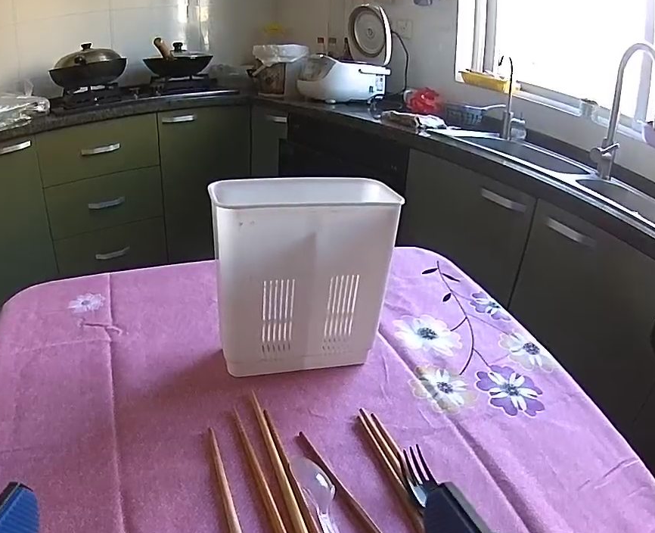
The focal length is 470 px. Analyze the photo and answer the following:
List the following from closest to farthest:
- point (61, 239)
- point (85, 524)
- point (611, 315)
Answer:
point (85, 524) < point (611, 315) < point (61, 239)

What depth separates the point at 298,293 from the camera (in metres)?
0.363

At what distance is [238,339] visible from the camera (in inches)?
14.48

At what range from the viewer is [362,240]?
356 millimetres

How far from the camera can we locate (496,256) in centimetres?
107.3

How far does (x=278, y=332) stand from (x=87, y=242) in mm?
1582

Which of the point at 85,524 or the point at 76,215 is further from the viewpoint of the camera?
the point at 76,215

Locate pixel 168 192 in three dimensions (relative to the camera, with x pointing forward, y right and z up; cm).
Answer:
(179.8, -62.7, 31.4)

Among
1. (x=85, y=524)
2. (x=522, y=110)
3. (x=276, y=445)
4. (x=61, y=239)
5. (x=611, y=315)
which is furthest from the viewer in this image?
(x=61, y=239)

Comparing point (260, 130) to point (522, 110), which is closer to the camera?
point (522, 110)

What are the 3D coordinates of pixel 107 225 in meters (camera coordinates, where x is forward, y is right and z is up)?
(1.694, -0.855, 0.189)

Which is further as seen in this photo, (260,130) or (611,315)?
(260,130)

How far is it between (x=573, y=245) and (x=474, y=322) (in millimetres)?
524

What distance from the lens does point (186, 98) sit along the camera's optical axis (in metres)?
1.683

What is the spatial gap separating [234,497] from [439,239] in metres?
1.029

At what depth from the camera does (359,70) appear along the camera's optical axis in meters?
1.601

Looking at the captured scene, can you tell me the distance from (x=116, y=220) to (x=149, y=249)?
0.681ft

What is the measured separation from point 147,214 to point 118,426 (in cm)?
160.5

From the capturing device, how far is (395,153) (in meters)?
1.275

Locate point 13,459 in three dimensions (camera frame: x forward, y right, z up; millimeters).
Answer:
(268, -233, -138)

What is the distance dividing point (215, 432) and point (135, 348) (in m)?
0.137

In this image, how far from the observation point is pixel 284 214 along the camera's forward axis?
1.071 ft

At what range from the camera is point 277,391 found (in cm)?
37.9
